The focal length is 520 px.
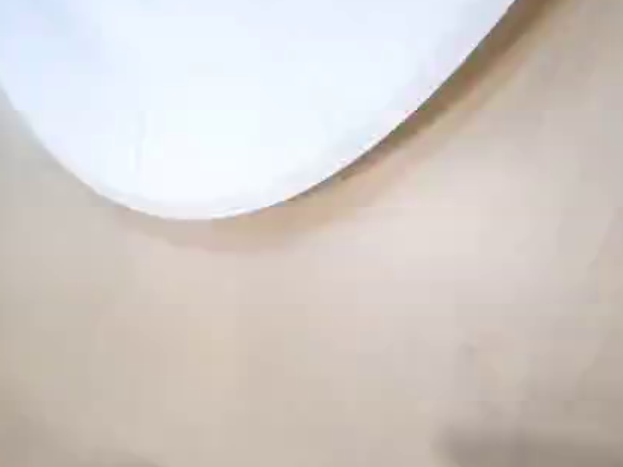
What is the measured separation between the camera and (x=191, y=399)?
13.6cm

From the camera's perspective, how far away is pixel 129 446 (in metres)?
0.156

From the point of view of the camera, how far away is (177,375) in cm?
13.8

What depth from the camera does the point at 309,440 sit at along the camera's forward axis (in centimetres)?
11.7

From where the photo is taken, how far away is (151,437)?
148mm
